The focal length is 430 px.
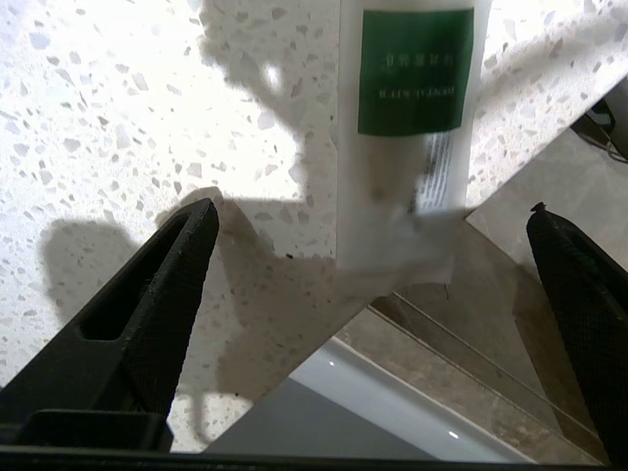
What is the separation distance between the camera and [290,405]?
0.53 meters

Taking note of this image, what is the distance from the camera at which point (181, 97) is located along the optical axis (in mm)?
120

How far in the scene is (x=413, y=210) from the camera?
0.12 meters

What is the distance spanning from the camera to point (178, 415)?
0.639ft

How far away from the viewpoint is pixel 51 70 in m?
0.12

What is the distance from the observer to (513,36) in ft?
0.35

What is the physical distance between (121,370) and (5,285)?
0.393 ft

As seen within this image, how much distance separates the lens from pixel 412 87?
0.10m

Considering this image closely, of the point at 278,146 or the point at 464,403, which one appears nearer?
the point at 278,146

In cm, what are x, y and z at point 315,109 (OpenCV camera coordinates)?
(0.1, -3.5, 11.8)

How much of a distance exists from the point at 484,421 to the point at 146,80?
55.5 centimetres

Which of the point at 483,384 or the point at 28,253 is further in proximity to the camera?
the point at 483,384

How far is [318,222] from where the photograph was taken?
0.446 feet

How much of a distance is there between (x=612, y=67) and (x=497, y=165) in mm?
37

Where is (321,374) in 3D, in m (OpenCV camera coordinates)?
(0.012, 0.167, 0.510)

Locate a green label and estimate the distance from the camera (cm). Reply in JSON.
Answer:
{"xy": [407, 131], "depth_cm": 10.5}

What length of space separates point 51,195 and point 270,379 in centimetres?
10.4

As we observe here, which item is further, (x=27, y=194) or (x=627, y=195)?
(x=627, y=195)
